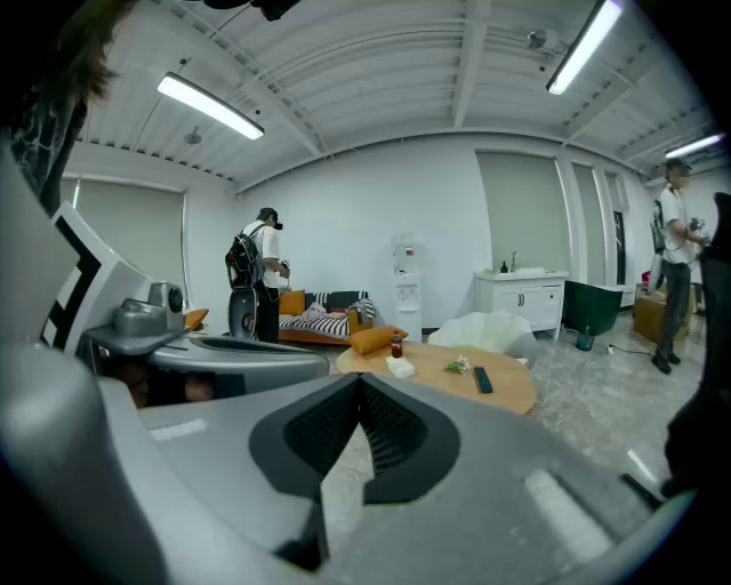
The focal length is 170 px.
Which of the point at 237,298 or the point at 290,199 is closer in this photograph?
the point at 237,298

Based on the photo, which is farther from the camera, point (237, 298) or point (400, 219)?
point (400, 219)

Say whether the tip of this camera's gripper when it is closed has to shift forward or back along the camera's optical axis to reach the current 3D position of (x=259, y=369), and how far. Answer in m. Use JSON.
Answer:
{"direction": "back", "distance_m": 0.033}

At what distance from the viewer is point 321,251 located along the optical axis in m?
2.409

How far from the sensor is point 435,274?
2042mm

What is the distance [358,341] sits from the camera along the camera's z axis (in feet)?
3.180

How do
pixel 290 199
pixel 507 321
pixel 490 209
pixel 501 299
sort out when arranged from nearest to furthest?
pixel 507 321, pixel 501 299, pixel 490 209, pixel 290 199

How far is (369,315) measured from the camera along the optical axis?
1.957 meters

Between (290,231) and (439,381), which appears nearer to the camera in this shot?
(439,381)

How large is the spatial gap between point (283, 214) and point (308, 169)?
802 mm

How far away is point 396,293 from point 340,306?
32.10 inches

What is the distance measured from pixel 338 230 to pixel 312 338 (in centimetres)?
145.8

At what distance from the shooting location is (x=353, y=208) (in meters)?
2.201

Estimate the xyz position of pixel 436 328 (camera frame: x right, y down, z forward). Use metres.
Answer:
(0.988, 0.516, 2.123)

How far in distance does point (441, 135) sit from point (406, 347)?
8.697 feet

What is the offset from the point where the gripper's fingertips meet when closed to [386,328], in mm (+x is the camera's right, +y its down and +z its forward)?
(169, 200, 978)

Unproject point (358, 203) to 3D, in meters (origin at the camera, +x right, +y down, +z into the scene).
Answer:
(-0.044, -1.142, 2.176)

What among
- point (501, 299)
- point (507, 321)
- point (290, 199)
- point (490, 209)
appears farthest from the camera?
point (290, 199)

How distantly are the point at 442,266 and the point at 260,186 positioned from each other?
3.235m

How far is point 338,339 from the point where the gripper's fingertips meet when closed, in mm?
1743

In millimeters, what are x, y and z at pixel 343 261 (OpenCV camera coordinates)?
(-249, -386, 2343)

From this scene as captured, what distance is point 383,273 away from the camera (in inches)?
87.12

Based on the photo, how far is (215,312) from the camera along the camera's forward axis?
238.6 cm

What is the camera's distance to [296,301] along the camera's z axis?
2421mm

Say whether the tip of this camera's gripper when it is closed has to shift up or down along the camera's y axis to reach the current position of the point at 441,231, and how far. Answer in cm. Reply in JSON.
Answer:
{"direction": "up", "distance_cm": 76.3}

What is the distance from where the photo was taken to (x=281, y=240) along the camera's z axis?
101.09 inches

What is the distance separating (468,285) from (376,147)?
220.6 cm
